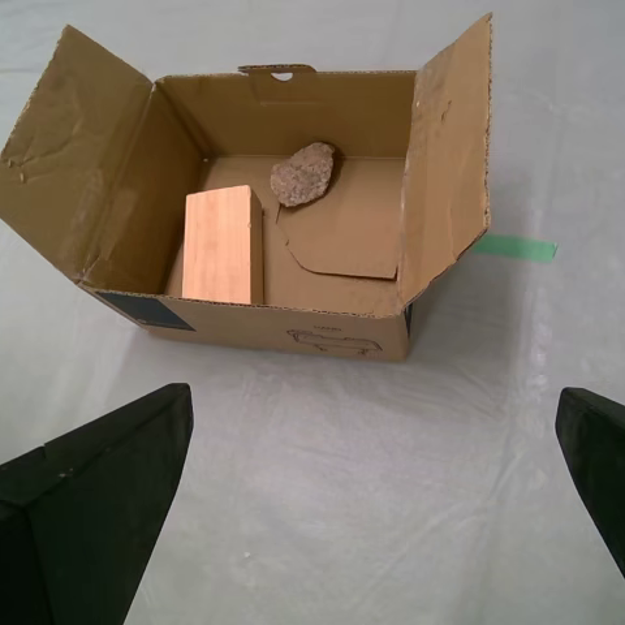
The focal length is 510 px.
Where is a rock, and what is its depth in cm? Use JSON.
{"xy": [301, 179], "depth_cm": 44.7}
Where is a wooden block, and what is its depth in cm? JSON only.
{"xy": [223, 220], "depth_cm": 42.2}
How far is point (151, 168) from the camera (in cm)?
42.9
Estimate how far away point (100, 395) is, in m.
0.432
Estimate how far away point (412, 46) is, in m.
0.514
